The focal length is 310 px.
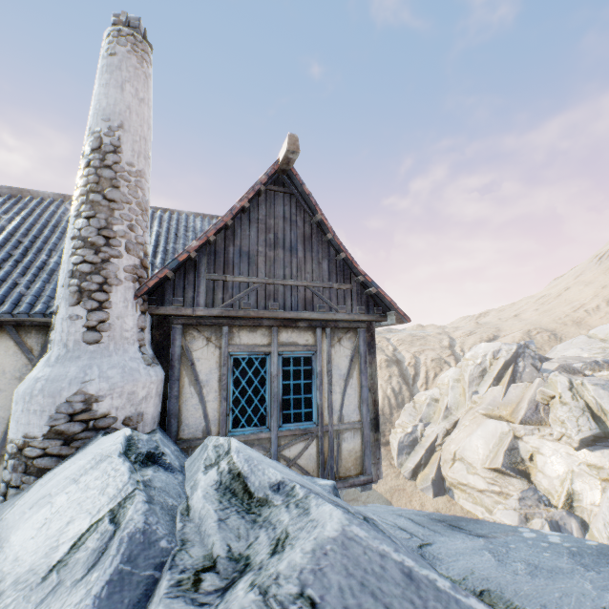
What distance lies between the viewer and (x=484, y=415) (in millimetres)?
25503

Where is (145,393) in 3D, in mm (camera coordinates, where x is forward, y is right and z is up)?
(4136, -2154, -1209)

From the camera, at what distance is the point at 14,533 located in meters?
2.37

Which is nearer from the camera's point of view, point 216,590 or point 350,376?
point 216,590

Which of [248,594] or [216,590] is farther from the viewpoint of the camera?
[216,590]

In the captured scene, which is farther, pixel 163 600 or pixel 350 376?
pixel 350 376

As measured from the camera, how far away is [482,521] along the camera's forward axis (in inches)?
171

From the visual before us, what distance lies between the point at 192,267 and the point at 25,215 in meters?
4.14

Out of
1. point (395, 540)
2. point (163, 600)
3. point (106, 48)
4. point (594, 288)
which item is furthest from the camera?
point (594, 288)

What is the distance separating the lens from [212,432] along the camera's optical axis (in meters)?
4.90

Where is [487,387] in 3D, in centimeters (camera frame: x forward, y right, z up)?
(2774, 1659, -750)

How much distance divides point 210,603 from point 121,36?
23.6 feet

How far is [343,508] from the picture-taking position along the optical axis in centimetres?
230

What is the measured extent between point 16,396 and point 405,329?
247 feet

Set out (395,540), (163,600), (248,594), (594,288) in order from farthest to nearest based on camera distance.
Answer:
1. (594,288)
2. (395,540)
3. (163,600)
4. (248,594)

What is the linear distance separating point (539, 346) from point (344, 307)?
45.9m

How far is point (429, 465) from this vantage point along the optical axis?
2495cm

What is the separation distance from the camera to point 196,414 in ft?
15.9

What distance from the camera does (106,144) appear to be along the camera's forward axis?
4.50m

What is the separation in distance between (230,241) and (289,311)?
1.60 metres

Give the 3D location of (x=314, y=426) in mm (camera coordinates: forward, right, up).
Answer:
(5508, 179, -2195)

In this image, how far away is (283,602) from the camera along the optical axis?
1.28m

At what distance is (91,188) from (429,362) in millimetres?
43163
